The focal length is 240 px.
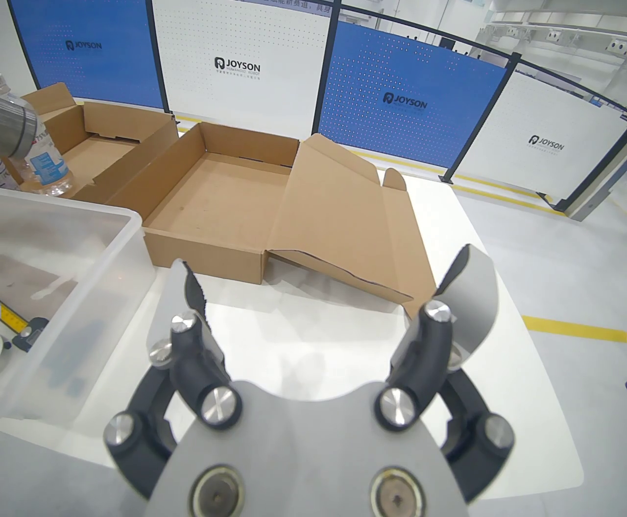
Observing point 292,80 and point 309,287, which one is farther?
point 292,80

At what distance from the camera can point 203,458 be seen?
4.9 centimetres

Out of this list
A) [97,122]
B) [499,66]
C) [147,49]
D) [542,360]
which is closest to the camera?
[97,122]

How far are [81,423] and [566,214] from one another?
3.753m

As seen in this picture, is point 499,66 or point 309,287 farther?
point 499,66

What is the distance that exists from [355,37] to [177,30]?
1.471 m

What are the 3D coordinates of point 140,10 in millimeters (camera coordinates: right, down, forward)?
(-1406, -1953, 1690)

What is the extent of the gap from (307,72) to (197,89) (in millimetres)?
1051

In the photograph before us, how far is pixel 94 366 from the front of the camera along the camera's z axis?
0.680 ft

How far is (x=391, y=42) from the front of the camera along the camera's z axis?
1741 millimetres

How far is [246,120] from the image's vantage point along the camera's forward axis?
2.317m

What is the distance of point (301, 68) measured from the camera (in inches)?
76.53

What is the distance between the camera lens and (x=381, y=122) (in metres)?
2.177

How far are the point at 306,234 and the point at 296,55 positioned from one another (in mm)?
2234

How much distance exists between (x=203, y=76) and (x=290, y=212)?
97.66 inches

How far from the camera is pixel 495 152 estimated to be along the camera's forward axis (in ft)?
7.248

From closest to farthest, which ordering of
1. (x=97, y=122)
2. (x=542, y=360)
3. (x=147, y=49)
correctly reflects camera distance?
(x=97, y=122)
(x=542, y=360)
(x=147, y=49)

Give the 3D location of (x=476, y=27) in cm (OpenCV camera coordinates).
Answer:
(153.1, -207.8, 199.4)

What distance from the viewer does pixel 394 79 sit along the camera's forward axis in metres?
1.912

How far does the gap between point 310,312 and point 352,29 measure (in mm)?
2290

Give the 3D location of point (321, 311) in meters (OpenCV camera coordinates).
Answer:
(0.011, 0.082, 0.306)

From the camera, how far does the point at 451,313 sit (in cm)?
8.4

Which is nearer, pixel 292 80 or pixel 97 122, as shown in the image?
pixel 97 122
